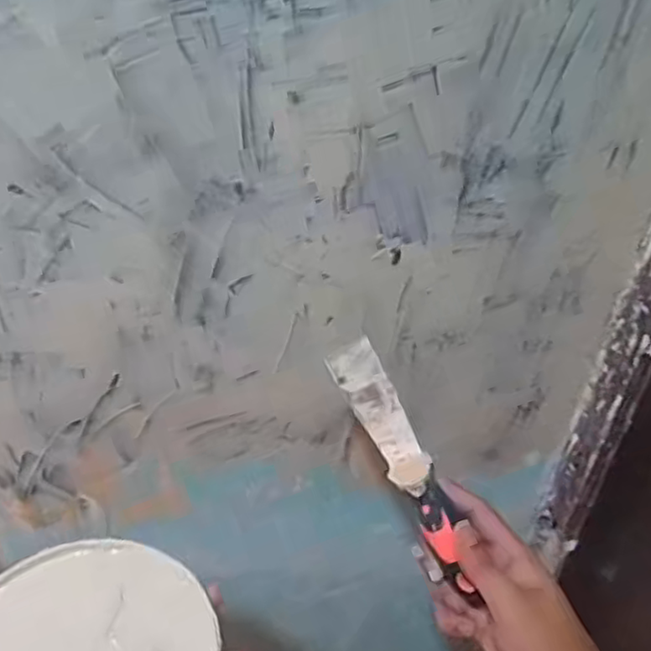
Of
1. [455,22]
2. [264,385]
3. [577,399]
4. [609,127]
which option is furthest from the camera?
[577,399]

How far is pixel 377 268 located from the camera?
513 mm

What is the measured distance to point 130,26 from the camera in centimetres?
38.7

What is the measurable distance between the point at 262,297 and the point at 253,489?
8.78 inches

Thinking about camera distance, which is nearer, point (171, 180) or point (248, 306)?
point (171, 180)

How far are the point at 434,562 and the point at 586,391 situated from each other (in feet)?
0.849

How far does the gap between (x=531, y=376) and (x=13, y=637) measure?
0.452 metres

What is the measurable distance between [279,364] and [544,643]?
27.9 centimetres

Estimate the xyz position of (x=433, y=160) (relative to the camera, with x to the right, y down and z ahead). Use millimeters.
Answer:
(76, -116, 463)

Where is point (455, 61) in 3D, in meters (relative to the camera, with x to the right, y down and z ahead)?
(0.084, -0.169, 0.421)

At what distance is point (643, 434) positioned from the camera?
0.626 metres

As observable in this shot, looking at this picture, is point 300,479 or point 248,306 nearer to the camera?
point 248,306

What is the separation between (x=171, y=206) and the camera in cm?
45.7

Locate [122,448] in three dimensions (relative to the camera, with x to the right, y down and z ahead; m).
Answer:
(-0.180, 0.109, 0.582)

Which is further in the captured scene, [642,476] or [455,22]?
[642,476]

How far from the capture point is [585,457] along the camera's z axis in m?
0.635

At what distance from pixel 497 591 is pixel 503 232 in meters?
0.257

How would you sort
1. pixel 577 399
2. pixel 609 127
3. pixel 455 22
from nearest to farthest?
pixel 455 22
pixel 609 127
pixel 577 399

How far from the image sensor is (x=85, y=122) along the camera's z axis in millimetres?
415

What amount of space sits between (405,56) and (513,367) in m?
0.295

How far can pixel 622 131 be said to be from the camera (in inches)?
18.37

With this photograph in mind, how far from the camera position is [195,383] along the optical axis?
55.0 cm

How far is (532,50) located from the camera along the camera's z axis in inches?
16.73
